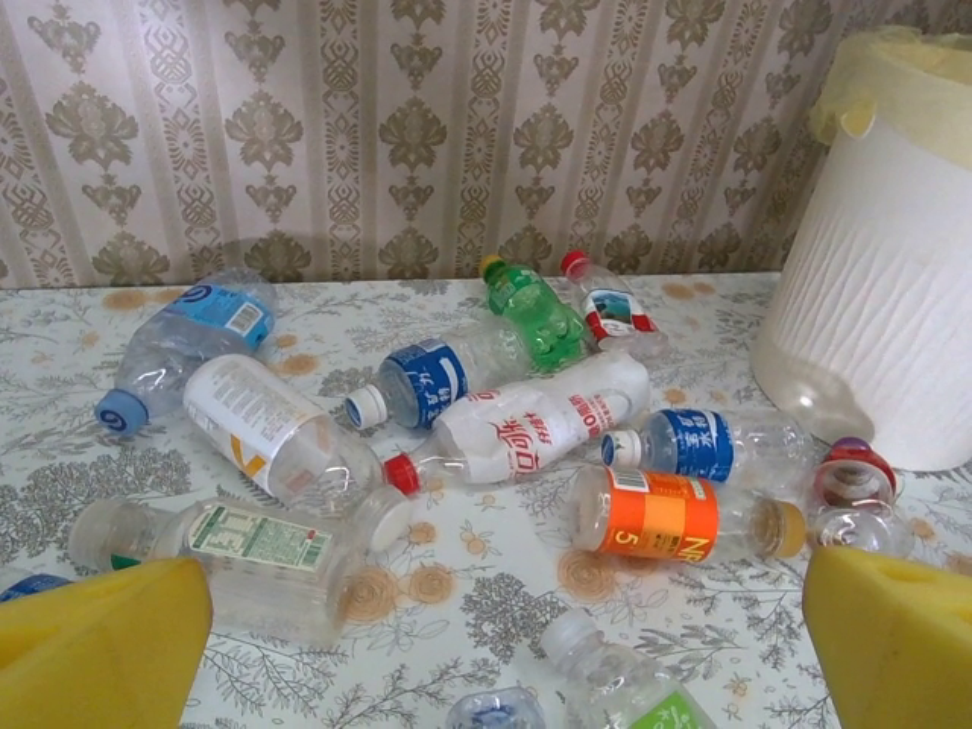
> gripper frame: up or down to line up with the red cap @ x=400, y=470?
Down.
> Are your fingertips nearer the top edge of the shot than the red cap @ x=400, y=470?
No.
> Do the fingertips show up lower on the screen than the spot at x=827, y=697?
No.
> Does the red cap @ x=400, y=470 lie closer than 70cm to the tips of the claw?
Yes.
